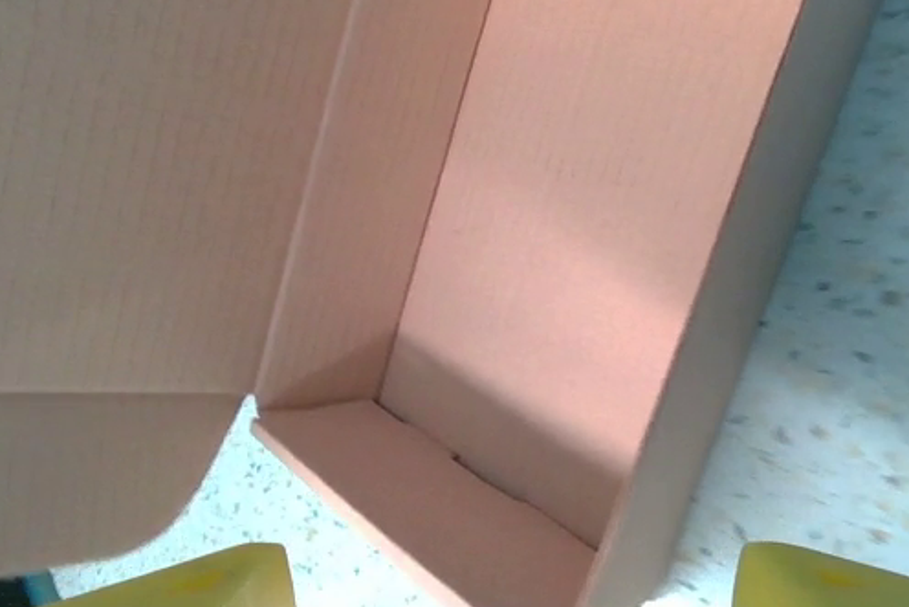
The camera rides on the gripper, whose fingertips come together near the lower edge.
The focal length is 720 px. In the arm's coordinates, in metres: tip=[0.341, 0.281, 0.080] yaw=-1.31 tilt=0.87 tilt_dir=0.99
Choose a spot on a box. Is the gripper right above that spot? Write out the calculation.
Box: pixel (411, 158)
Going straight down, the gripper lands at: (640, 541)
Offset right in the picture: about -0.075 m
Offset up in the picture: about 0.089 m
Picture right, in the arm's axes = (cos(yaw), sin(yaw)) = (cos(-1.31), sin(-1.31)) = (0.258, -0.966)
Picture up, in the arm's axes = (-sin(yaw), cos(yaw)) = (0.966, 0.258)
Move = offset right * picture right + offset up * picture up = -0.075 * (0.258, -0.966) + 0.089 * (0.966, 0.258) = (0.067, 0.095) m
New position = tip + move = (0.341, 0.281) + (0.067, 0.095) = (0.408, 0.376) m
Length of the move = sqrt(0.067^2 + 0.095^2) = 0.116 m
Lined up (within 0.02 m)? 0.116 >= 0.02, so no
